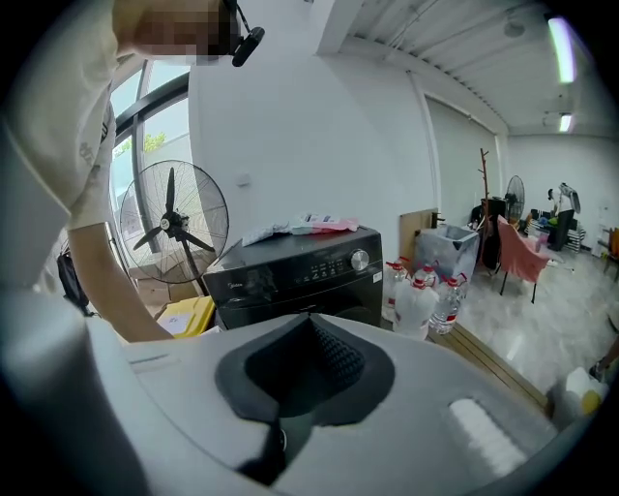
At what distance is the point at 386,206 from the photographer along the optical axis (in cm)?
123.2

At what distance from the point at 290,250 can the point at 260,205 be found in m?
0.755

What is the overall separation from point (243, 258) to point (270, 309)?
0.620 ft

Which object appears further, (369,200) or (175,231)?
(369,200)

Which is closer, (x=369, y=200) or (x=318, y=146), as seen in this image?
(x=318, y=146)

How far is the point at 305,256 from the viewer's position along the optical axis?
403 millimetres

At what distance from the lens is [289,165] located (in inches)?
40.00

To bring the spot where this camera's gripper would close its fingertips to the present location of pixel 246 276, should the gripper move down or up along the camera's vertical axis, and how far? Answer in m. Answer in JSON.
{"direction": "down", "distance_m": 0.039}

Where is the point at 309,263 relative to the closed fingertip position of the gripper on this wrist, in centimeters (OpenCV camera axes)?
(0.8, 0.2, 30.3)

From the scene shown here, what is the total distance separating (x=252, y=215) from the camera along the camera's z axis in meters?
1.075

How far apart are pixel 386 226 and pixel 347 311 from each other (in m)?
1.068

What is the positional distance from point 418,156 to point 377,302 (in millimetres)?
1544

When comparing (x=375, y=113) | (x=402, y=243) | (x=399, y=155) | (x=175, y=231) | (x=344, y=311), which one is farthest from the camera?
(x=402, y=243)

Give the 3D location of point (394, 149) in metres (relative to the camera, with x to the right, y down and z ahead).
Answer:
(0.775, -0.867, 1.103)

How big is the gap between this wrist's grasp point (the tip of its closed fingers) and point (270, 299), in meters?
0.351

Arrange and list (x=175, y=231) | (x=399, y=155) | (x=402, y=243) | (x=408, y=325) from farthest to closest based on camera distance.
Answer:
1. (x=402, y=243)
2. (x=399, y=155)
3. (x=408, y=325)
4. (x=175, y=231)

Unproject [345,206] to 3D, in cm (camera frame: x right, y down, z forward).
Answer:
(29.7, -30.7, 117.0)

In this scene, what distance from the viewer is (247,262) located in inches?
16.69

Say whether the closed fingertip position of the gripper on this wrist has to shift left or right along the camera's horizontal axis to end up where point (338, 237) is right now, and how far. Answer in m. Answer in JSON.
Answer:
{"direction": "right", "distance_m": 0.100}

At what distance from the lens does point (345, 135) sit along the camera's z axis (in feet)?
3.308

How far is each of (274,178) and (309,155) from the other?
325 millimetres

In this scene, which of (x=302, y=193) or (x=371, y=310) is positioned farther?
(x=302, y=193)

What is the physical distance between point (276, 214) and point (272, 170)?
337 millimetres

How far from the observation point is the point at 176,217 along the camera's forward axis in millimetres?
708

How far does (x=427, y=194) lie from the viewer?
1.290m

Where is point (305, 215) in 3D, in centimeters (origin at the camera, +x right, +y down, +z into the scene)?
(-1.9, -12.2, 61.9)

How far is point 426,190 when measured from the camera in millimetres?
1276
